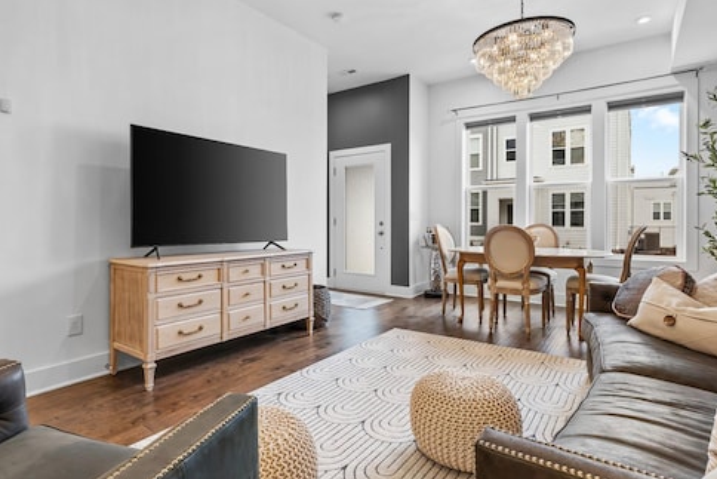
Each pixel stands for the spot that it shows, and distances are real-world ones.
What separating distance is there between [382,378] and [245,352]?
1.21m

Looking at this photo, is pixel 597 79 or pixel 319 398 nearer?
pixel 319 398

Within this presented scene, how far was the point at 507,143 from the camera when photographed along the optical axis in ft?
18.5

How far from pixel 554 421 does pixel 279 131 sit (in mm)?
3349

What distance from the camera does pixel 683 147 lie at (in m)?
4.51

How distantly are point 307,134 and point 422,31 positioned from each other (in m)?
1.64

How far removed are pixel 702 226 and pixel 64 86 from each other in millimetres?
5756

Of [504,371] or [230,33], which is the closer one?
[504,371]

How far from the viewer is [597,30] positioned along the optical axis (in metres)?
4.42

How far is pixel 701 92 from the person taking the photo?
439cm

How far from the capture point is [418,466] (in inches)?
69.3

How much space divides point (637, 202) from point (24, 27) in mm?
5794

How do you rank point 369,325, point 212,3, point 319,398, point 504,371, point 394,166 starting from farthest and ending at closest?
point 394,166, point 369,325, point 212,3, point 504,371, point 319,398

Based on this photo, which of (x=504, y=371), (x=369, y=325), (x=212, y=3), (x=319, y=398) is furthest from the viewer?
(x=369, y=325)

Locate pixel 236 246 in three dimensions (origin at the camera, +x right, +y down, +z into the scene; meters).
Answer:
(-1.12, 0.06, 3.75)

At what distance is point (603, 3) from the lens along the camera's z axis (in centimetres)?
387

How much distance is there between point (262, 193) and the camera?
145 inches

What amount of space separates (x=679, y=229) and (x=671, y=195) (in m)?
0.38

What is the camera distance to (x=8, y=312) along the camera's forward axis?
2.37 metres

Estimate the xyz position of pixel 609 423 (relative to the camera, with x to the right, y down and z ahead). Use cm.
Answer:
(74, 55, 128)

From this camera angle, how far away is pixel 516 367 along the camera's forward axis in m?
2.97

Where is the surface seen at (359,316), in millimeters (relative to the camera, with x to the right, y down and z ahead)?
(-3, 835, 4554)

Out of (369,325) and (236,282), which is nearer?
(236,282)
